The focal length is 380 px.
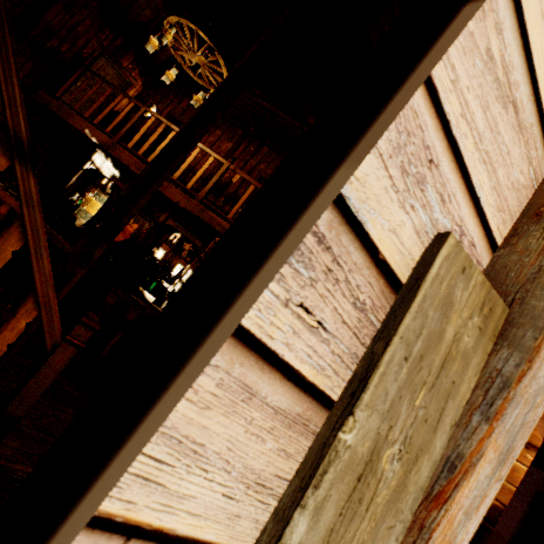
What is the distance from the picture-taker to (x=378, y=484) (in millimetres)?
636

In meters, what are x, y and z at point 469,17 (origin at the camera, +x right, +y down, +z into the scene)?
(0.33, -0.44, 0.65)

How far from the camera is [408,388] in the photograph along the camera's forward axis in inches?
26.4

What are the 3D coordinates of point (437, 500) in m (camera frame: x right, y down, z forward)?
(0.28, 0.39, 0.70)

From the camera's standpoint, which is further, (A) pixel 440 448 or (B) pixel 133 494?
(A) pixel 440 448

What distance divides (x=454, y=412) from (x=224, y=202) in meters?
9.08

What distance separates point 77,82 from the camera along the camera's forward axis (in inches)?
361

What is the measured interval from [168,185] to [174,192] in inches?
7.9

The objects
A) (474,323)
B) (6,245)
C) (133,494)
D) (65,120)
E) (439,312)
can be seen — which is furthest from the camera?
(65,120)

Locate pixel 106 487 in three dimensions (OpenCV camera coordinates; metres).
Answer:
(-0.22, 0.28, 0.49)

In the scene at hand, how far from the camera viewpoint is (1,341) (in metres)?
1.69

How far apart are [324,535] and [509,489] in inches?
206

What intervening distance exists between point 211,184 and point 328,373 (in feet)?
23.0

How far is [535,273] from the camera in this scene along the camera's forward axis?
32.7 inches

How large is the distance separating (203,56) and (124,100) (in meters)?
5.64

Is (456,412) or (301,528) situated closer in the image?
(301,528)

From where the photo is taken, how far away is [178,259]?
746 cm

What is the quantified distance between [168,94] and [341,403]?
11.2 m

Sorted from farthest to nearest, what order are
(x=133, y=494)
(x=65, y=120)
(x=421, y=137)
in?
(x=65, y=120)
(x=421, y=137)
(x=133, y=494)

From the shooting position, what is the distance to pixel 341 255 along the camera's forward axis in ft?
2.01

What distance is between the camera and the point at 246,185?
376 inches

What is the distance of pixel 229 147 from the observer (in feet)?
32.1

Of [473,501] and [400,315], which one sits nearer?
[400,315]
